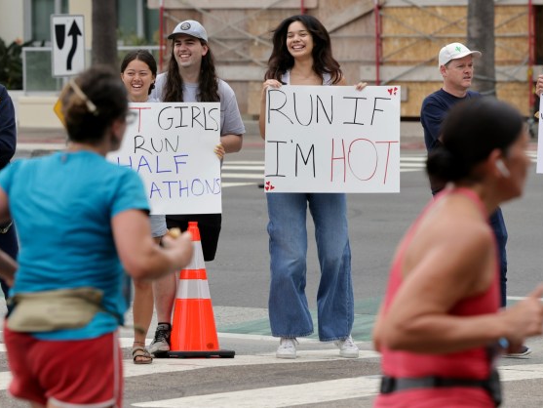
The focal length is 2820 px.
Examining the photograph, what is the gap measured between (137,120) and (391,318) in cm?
1101

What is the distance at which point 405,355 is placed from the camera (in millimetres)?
7085

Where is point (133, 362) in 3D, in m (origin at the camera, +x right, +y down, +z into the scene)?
(-0.82, 0.94, 16.77)

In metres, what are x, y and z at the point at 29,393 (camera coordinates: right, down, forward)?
(-0.72, 0.57, 8.45)

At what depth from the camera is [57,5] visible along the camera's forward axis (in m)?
78.8

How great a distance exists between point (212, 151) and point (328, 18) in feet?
158

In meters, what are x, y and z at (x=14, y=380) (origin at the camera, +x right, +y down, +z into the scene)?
(-0.77, 0.53, 8.48)

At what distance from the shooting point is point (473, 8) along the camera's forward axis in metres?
55.8

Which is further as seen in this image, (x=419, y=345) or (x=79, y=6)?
(x=79, y=6)

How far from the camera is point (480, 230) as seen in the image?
22.4ft

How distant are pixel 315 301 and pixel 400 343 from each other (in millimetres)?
15248

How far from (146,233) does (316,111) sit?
31.7 ft

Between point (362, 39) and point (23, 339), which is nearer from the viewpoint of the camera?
point (23, 339)

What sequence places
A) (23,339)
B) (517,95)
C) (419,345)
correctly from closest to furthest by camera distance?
(419,345) → (23,339) → (517,95)

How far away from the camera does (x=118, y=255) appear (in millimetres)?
8424

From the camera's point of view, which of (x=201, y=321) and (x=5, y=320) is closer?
(x=5, y=320)

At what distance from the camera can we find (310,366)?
54.7 feet

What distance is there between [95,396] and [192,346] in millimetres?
8919

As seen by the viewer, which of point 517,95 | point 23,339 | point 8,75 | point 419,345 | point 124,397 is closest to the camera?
point 419,345

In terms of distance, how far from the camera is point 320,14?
217ft

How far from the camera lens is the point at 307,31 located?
17.2 meters

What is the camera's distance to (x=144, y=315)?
16706 mm

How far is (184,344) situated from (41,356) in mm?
8908
